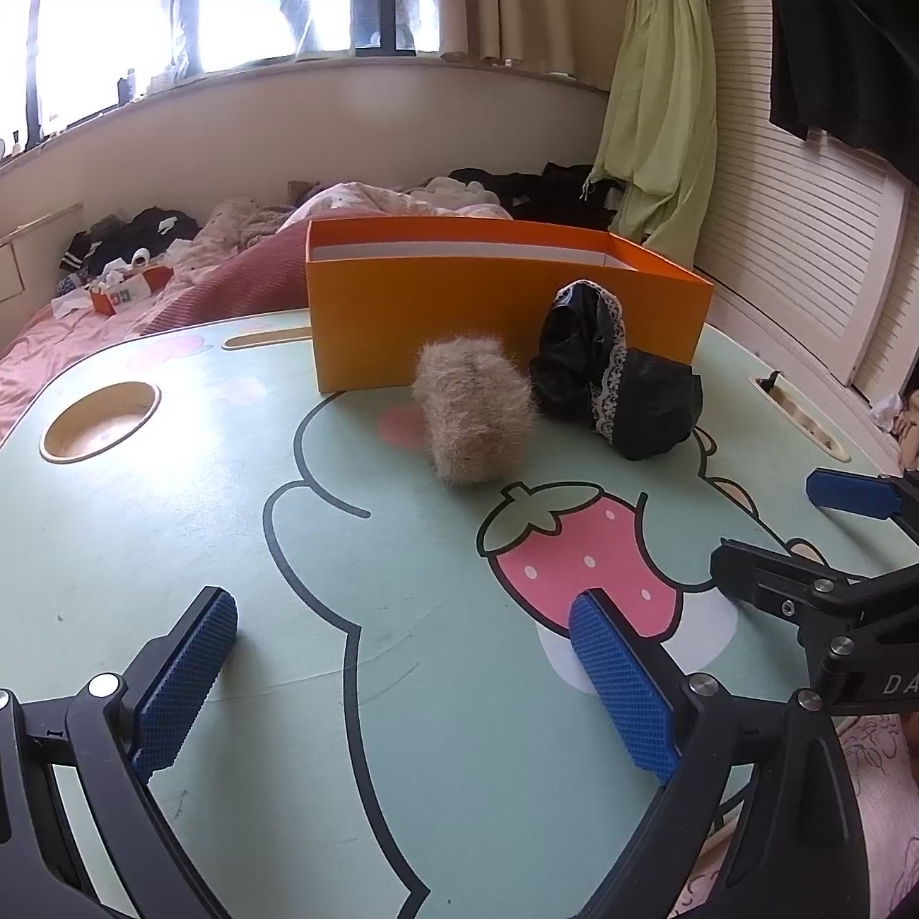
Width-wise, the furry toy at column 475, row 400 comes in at 0.039 m.
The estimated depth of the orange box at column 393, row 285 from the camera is 0.175 m.
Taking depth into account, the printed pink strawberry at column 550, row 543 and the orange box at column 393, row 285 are 0.123 m apart.
